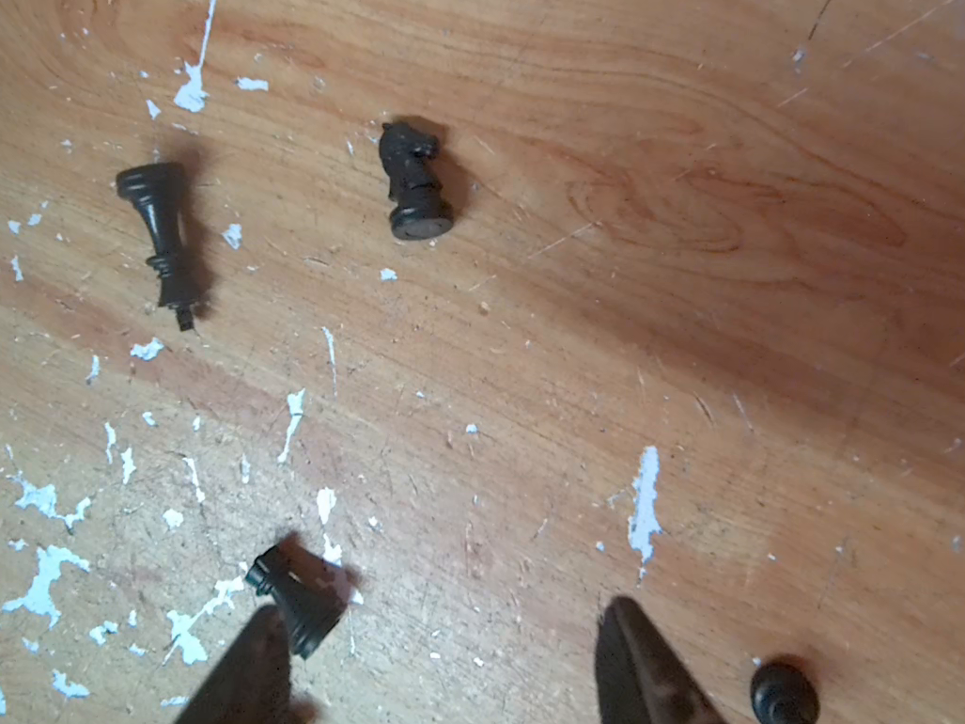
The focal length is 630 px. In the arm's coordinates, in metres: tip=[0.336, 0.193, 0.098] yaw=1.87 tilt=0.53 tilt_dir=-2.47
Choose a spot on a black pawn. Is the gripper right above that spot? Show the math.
Black pawn: at (784, 699)
Spot straight below the gripper: (514, 477)
Gap right in the image ≈ 0.068 m
Gap up in the image ≈ -0.045 m
Image right, in the arm's axes = (cos(yaw), sin(yaw)) = (cos(1.87), sin(1.87)) = (-0.295, 0.956)
Image up, in the arm's axes = (-sin(yaw), cos(yaw)) = (-0.956, -0.295)
Move = gap right × image right + gap up × image up = 0.068 × (-0.295, 0.956) + (-0.045) × (-0.956, -0.295) = (0.023, 0.078) m
New position = tip + move = (0.336, 0.193) + (0.023, 0.078) = (0.359, 0.271) m
Length of the move = √(0.023² + 0.078²) = 0.081 m
Lined up (within 0.02 m)? 0.081 ≥ 0.02, so no
